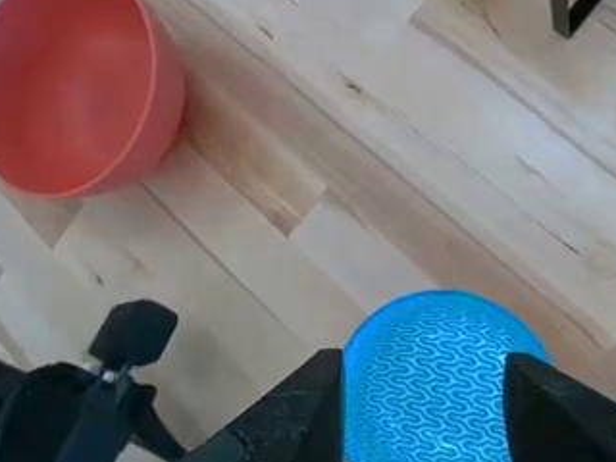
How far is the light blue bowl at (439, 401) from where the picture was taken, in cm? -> Estimated at 32.1 centimetres.
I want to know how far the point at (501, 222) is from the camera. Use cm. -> It's 36.8 centimetres away.
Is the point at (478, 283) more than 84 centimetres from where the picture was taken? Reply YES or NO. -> NO
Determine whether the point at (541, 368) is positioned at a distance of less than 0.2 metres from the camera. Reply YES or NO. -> YES
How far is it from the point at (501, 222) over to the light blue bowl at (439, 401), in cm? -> Around 11.7 centimetres, point to point.
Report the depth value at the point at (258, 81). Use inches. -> Around 17.3 inches.
